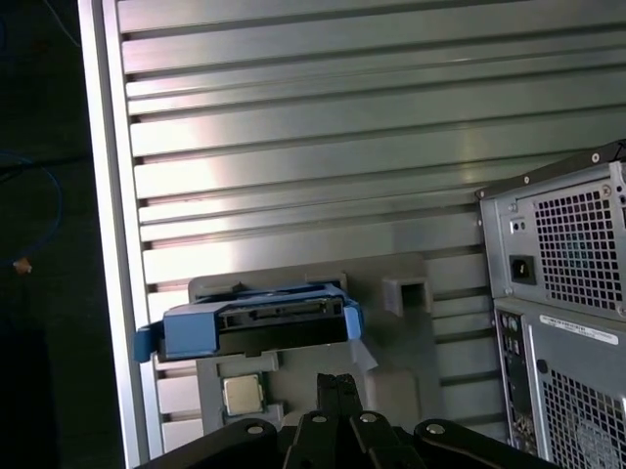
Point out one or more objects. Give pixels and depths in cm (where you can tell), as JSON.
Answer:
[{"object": "grey holder", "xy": [390, 352]}, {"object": "disk", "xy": [260, 328], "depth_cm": 20.2}, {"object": "tabletop", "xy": [292, 148], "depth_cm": 36.0}]

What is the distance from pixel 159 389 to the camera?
1.149 ft

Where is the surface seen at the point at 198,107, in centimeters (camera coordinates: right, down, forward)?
(-10.7, -12.2, 36.0)

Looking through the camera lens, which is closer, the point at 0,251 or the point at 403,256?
the point at 403,256

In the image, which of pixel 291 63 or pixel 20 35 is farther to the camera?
pixel 20 35

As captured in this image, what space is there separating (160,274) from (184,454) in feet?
0.93

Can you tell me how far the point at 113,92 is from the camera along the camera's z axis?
0.36 meters

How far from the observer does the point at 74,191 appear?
1.14 meters

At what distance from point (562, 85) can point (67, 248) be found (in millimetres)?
1238

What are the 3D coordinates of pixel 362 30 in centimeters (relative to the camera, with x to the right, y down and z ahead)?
(4.7, -19.7, 36.4)

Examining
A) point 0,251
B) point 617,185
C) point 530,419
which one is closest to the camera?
point 617,185

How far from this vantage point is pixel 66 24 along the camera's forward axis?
1.16 metres

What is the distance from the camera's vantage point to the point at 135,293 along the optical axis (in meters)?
0.35

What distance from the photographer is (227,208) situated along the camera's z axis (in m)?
0.36

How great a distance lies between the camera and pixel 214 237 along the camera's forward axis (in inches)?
14.06

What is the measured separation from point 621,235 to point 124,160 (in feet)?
1.24

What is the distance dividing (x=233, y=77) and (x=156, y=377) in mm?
287

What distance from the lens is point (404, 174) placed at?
0.36 meters
